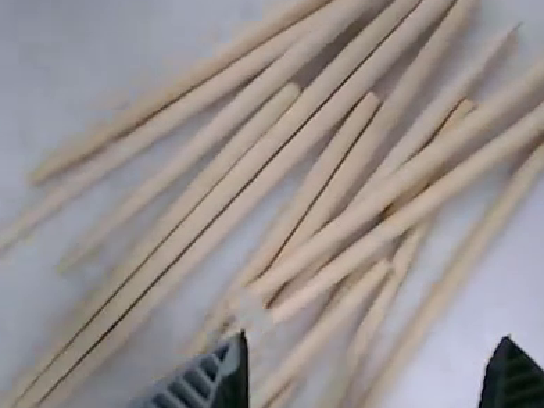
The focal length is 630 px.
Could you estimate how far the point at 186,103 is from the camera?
6.87 inches

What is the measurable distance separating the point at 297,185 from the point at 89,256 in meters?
0.070

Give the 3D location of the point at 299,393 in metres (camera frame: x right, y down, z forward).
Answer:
(0.008, 0.059, 0.190)

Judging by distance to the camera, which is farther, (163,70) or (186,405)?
(163,70)

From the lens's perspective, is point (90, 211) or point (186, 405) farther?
point (90, 211)

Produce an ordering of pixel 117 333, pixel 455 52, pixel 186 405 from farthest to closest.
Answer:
1. pixel 117 333
2. pixel 455 52
3. pixel 186 405

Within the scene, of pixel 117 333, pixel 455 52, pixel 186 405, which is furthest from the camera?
pixel 117 333

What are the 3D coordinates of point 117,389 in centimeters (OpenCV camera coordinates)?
(-5.1, 6.1, 20.4)

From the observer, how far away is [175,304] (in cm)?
19.1

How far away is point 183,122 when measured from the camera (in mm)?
177

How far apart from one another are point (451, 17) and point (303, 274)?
0.255ft

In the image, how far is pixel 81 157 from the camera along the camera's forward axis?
18.6 centimetres

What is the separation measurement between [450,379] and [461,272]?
33 millimetres

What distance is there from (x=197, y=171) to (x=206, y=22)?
0.131 feet

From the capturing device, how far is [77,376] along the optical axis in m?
0.206

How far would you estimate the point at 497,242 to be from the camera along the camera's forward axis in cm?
16.7

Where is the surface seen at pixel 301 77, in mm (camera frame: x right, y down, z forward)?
(8, -33, 167)

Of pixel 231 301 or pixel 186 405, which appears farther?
pixel 231 301

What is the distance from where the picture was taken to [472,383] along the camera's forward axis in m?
0.178

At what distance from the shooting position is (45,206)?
7.58 inches

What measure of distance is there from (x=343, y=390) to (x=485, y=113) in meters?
0.090

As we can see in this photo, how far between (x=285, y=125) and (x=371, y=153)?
2.4cm

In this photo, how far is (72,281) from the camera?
7.78 inches
